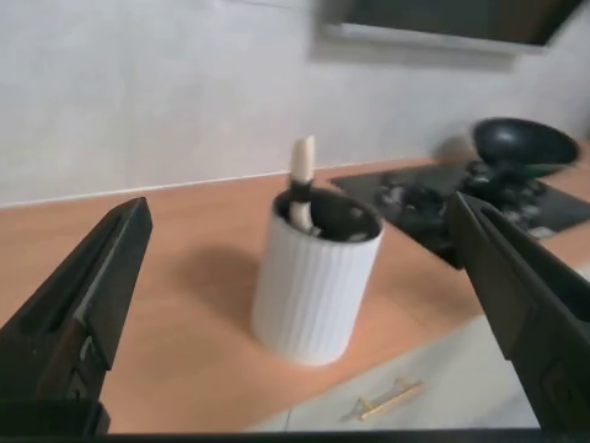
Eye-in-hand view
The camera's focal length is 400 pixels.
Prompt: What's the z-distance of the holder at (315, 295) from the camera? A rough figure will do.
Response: 19 inches

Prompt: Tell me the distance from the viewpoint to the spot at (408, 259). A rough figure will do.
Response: 33 inches

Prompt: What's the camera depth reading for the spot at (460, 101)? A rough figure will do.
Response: 54 inches

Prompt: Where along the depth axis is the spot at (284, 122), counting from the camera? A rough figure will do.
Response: 40 inches

